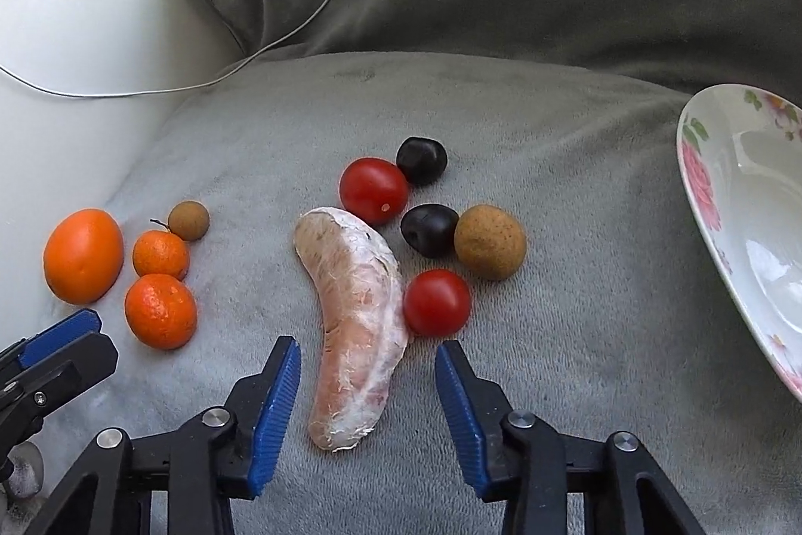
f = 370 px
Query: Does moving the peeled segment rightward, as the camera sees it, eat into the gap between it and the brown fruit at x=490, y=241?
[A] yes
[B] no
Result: A
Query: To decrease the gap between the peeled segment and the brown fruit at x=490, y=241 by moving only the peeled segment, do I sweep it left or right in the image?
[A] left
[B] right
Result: B
